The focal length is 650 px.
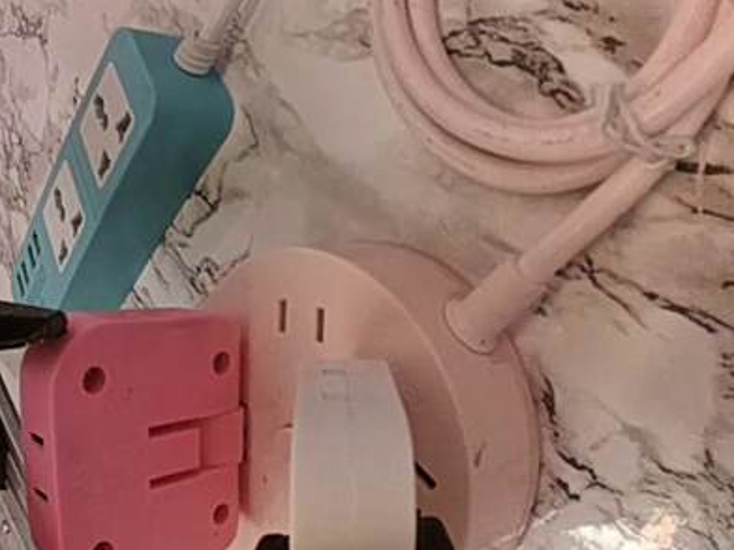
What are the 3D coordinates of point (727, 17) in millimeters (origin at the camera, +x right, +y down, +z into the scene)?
(60, -41, 90)

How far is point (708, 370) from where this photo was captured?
0.115 metres

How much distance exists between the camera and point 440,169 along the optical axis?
15.6 centimetres

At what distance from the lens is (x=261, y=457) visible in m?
0.159

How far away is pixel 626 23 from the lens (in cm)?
12.2

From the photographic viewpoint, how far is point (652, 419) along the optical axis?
0.406 feet

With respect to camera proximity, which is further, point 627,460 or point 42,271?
point 42,271

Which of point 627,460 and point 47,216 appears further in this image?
point 47,216

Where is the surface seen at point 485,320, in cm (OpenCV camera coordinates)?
(2.4, 0.9, 12.8)

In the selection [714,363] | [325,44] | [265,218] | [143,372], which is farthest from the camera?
[265,218]

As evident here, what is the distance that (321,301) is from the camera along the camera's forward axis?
0.468 ft

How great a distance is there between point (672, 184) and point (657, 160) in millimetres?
15

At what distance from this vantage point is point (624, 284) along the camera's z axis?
0.417 ft

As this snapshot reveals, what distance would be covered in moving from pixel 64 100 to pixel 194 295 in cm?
16.1

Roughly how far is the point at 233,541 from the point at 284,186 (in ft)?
0.341

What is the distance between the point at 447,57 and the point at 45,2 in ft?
1.001

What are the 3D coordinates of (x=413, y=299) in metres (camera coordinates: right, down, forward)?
(0.009, 0.005, 0.131)

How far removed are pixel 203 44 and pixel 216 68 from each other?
1.6cm

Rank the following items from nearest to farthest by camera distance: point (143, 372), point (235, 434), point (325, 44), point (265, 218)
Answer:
1. point (143, 372)
2. point (235, 434)
3. point (325, 44)
4. point (265, 218)

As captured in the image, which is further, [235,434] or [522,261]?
[235,434]

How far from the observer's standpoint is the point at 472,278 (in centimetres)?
15.2

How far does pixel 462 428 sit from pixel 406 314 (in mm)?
25

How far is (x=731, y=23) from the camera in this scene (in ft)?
0.291
